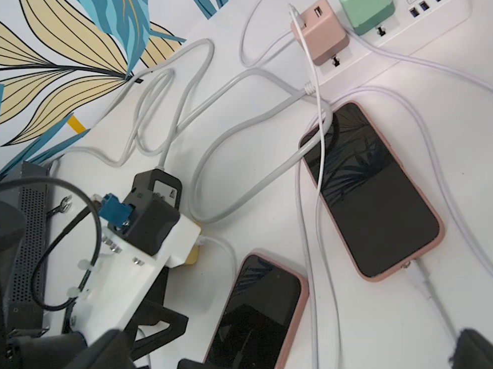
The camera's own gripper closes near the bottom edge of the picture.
> What 3D move, in the hand's own frame, puts the fingertips on the pink charger?
Right by 3.1 centimeters, up by 4.3 centimeters, forward by 26.4 centimeters.
> Find the distance between the pink case at <374, 279> and the camera.
About 25.7 centimeters.
> How much farther forward along the approach axis is the phone at <384, 216> than the fingertips?
About 15.9 centimeters.
> Determine the left-right offset of the pink case at <374, 279> from the fingertips.
Right by 6.4 centimeters.
> Tell me whether the phone at <384, 216> is left or right of the end effector.
Right.
